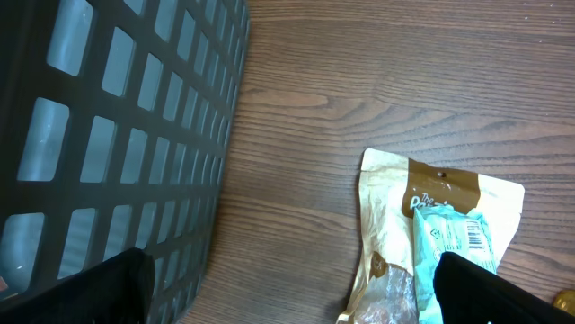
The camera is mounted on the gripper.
viewer distance to pixel (x=136, y=174): 5.6in
viewer distance to pixel (x=254, y=108): 13.0in
viewer distance to pixel (x=19, y=120): 3.2in
viewer distance to pixel (x=36, y=60): 3.3in
viewer distance to pixel (x=234, y=108): 12.0in
viewer distance to pixel (x=508, y=220): 10.9in
range to pixel (x=536, y=87): 11.3in
